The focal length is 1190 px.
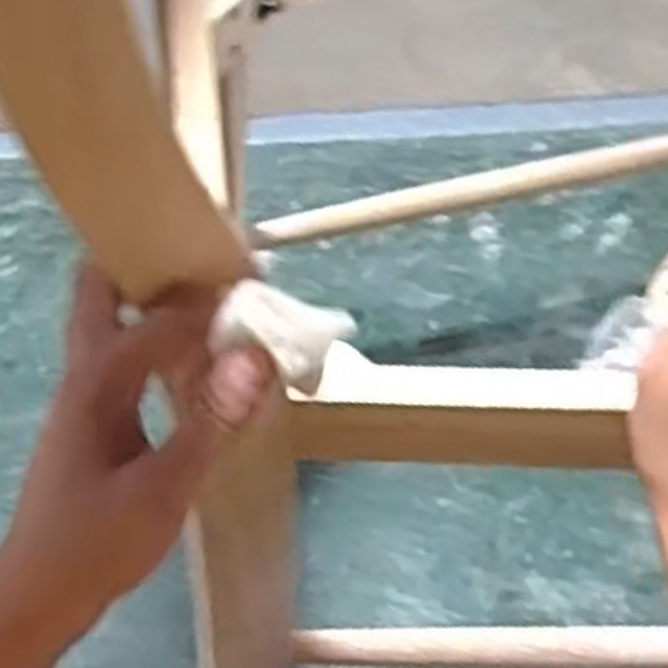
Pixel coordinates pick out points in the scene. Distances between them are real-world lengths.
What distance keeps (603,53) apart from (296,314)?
2.081 metres

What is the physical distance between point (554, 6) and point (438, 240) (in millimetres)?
1317

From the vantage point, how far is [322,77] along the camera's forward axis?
2311 millimetres

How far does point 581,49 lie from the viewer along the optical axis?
2.314m

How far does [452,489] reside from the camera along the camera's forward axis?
95.0 cm

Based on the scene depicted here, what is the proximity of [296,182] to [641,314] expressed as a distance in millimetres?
678

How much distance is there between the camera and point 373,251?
3.611 feet

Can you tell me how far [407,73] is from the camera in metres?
2.339

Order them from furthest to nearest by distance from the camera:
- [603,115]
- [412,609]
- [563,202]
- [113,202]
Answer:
1. [603,115]
2. [563,202]
3. [412,609]
4. [113,202]

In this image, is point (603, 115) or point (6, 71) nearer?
point (6, 71)

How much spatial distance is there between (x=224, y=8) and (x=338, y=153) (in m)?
0.519

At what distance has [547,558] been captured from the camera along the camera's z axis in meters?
0.914

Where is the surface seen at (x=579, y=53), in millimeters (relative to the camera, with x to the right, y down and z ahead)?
(456, -522, 2316)

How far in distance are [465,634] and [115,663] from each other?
0.301 metres

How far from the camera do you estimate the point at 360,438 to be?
20.22 inches

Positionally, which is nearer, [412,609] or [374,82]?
[412,609]

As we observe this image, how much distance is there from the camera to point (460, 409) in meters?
0.507

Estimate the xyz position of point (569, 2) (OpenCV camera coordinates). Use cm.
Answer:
(42.8, -60.7, 227.9)

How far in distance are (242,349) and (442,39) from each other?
2.008m

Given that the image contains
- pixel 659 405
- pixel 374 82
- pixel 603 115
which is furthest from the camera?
pixel 374 82

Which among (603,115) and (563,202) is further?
(603,115)

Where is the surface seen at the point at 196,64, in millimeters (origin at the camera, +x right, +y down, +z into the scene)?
(-73, -143, 637)

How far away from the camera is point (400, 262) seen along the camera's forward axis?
1090mm
